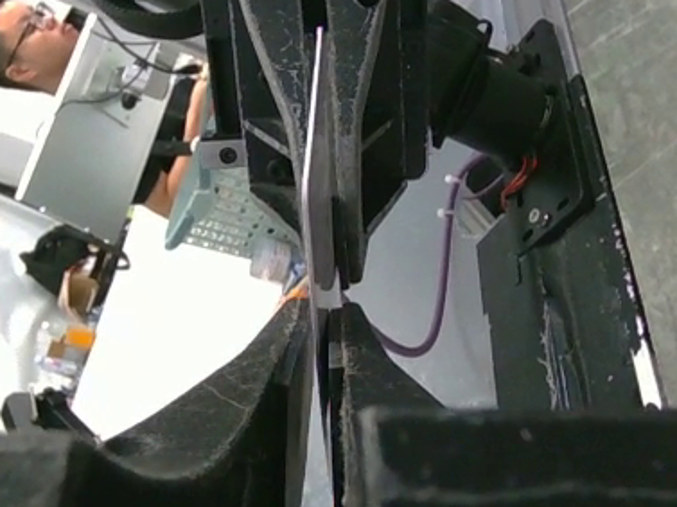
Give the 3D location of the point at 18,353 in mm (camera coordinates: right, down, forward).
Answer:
(-1363, 423, 3038)

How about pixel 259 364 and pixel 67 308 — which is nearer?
pixel 259 364

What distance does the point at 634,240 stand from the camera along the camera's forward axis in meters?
0.387

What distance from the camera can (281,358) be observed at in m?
0.105

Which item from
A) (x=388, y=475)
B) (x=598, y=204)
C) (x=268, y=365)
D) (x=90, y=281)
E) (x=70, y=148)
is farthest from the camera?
(x=90, y=281)

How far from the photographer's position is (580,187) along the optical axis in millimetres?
431

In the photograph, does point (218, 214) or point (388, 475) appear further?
point (218, 214)

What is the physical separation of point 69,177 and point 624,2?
79.4cm

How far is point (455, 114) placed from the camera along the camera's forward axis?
464mm

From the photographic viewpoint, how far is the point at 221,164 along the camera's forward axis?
23.8 cm

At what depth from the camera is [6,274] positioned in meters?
3.143

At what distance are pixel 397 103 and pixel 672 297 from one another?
206 millimetres

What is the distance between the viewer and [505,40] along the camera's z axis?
0.614 m

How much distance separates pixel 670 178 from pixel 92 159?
0.855 m

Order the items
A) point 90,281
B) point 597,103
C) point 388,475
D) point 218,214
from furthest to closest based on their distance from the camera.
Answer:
point 90,281 > point 218,214 > point 597,103 > point 388,475

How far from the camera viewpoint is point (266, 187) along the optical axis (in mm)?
222

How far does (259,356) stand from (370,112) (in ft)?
0.418

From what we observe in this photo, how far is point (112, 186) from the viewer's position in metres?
1.065

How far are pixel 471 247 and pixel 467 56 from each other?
0.516ft

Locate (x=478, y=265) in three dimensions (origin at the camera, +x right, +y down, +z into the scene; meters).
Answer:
(0.104, 0.008, 0.525)

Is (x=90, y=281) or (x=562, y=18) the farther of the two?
(x=90, y=281)

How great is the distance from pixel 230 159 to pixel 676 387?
0.234 meters

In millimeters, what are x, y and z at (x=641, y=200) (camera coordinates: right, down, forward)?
(170, -30, 390)
